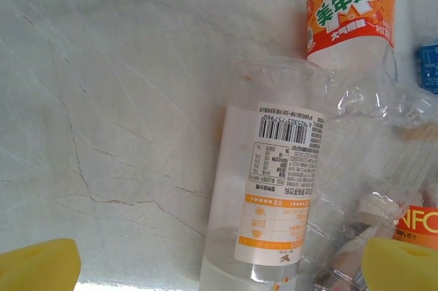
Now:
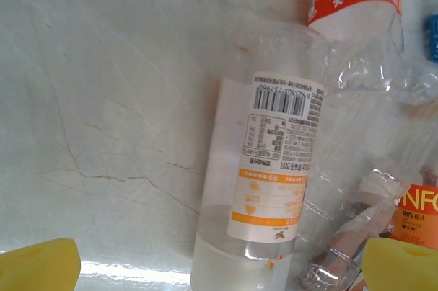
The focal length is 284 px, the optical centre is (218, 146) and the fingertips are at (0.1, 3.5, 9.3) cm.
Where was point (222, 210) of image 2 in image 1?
[228, 232]
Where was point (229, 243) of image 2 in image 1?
[236, 266]
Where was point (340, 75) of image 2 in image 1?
[339, 103]
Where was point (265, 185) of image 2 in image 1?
[270, 210]
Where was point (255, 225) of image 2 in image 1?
[261, 249]
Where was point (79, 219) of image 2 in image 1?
[89, 243]
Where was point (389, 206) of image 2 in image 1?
[388, 227]
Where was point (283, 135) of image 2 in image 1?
[286, 162]
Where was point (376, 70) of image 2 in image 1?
[372, 97]
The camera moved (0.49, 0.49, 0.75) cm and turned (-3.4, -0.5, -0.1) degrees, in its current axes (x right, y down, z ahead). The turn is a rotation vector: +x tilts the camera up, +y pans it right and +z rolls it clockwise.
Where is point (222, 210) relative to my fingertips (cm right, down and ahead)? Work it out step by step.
Match in image 1: (228, 232)
Lens distortion: small
Corrected for the turn = (228, 232) rotated by (3.4, 0.5, 0.1) degrees = (230, 214)
Parallax in x = 230 - 222 = 8 px, too small to triangulate
Estimated depth ≈ 14.7 cm
Right of the camera = (x - centre x) × depth / focal length = (222 - 218) × 14.7 / 284 = 0.2 cm
Down from the camera = (y - centre y) × depth / focal length = (210 - 146) × 14.7 / 284 = 3.3 cm
Offset = (right, down, depth) - fingertips = (0.2, 3.3, 14.7) - (0.1, 3.5, 9.3) = (0.1, -0.2, 5.4) cm
Would closing now pinch that exact spot? no
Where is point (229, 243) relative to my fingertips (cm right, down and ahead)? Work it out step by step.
Match in image 1: (236, 266)
Lens distortion: small
Corrected for the turn = (236, 266) rotated by (3.4, 0.5, 0.1) degrees = (238, 247)
Parallax in x = 238 - 229 = 9 px, too small to triangulate
Estimated depth ≈ 14.5 cm
Right of the camera = (x - centre x) × depth / focal length = (229 - 218) × 14.5 / 284 = 0.6 cm
Down from the camera = (y - centre y) × depth / focal length = (243 - 146) × 14.5 / 284 = 5.0 cm
Offset = (right, down, depth) - fingertips = (0.6, 5.0, 14.5) - (0.1, 3.5, 9.3) = (0.5, 1.5, 5.2) cm
Would closing now pinch that exact spot? no
